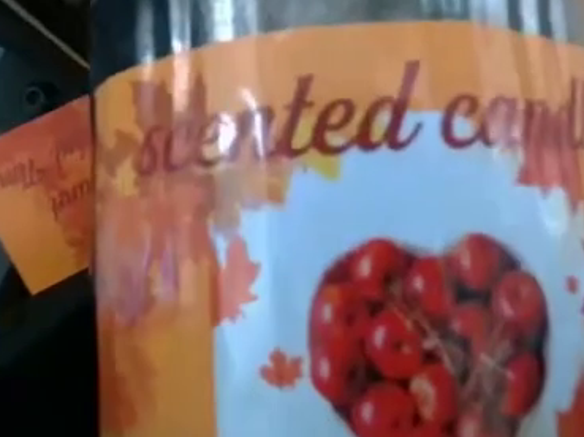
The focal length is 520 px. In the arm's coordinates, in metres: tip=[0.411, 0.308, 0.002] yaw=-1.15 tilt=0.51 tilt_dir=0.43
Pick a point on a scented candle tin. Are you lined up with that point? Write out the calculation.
Scented candle tin: pixel (356, 197)
Spot straight below the gripper: (340, 263)
Gap right in the image: about -0.003 m
Gap up in the image: about 0.008 m
Image right, in the arm's axes = (cos(yaw), sin(yaw)) = (cos(-1.15), sin(-1.15)) = (0.408, -0.913)
Image up, in the arm's axes = (-sin(yaw), cos(yaw)) = (0.913, 0.408)
Move = gap right * image right + gap up * image up = -0.003 * (0.408, -0.913) + 0.008 * (0.913, 0.408) = (0.006, 0.006) m
Goal = tip + move = (0.411, 0.308) + (0.006, 0.006) = (0.417, 0.314) m
Distance to move = sqrt(0.006^2 + 0.006^2) = 0.008 m
Lined up (within 0.02 m)? 0.008 < 0.02, so yes
